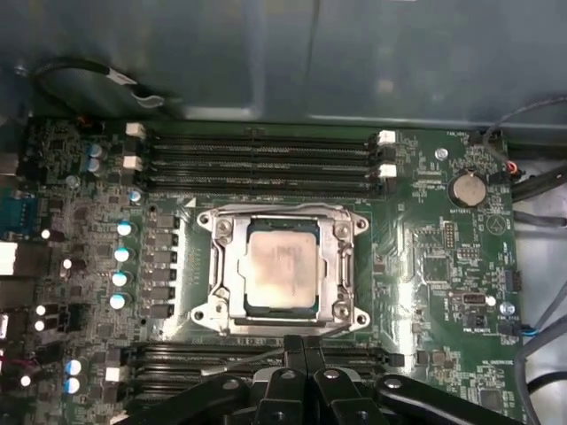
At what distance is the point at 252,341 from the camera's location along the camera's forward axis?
20.0 centimetres

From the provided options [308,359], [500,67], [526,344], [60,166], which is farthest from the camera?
[60,166]

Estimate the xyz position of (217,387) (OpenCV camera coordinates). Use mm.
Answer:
(-18, 49, 101)

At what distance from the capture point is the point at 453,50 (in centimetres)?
14.9

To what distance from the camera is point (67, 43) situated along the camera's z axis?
154mm

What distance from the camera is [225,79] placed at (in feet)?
0.60

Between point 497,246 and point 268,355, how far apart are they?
15.2cm

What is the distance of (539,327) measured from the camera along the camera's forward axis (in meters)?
0.18

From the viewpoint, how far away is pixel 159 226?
0.20m

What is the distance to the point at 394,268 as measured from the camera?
8.24 inches

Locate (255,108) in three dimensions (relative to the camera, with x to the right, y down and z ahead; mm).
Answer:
(-15, -65, 211)

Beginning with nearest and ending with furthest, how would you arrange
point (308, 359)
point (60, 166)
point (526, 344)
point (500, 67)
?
point (308, 359) → point (500, 67) → point (526, 344) → point (60, 166)

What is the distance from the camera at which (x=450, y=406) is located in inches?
3.73

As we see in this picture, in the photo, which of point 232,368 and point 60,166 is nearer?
point 232,368

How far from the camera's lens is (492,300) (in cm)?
19.6

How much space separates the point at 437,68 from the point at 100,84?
169 mm

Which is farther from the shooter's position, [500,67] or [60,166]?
[60,166]

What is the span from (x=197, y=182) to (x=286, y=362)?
123 mm

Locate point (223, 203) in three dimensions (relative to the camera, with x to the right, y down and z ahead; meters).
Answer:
(-0.035, -0.008, 0.213)

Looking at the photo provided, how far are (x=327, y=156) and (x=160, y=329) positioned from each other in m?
0.14

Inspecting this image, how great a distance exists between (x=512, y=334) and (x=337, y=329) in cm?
10.1

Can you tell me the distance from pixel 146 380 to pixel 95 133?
0.495 feet

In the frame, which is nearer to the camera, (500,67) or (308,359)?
(308,359)
